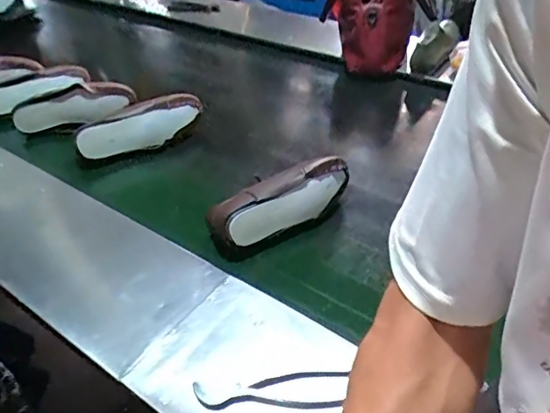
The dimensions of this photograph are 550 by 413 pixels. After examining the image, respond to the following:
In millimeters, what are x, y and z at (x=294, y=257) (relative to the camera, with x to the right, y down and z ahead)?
(33, 87, 867)

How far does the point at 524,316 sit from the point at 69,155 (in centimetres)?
107.3

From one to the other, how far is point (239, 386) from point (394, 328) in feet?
1.081

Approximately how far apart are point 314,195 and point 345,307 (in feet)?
0.704

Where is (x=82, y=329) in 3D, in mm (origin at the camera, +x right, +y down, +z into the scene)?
(-273, 174, 720)

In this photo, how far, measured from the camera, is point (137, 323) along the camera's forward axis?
28.83 inches

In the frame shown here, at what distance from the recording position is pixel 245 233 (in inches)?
32.70

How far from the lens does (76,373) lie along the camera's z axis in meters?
1.088

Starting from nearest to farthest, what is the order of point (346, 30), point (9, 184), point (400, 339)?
1. point (400, 339)
2. point (9, 184)
3. point (346, 30)

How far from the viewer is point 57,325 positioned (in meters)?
0.730

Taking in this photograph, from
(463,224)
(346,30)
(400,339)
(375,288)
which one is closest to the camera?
(463,224)

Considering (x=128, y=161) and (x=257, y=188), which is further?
(x=128, y=161)

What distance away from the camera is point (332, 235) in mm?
909

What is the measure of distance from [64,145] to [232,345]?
0.745 meters

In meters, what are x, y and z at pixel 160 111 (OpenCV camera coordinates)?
(-0.251, -0.208, 1.120)

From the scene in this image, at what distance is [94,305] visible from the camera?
753 mm

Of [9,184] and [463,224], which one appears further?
[9,184]

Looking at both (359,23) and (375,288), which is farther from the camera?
(359,23)

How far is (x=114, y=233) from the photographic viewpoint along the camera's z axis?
2.816ft

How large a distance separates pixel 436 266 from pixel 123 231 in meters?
0.636

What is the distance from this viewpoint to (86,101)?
1.148 metres

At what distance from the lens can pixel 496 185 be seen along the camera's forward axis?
0.984ft

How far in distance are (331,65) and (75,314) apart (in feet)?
2.826
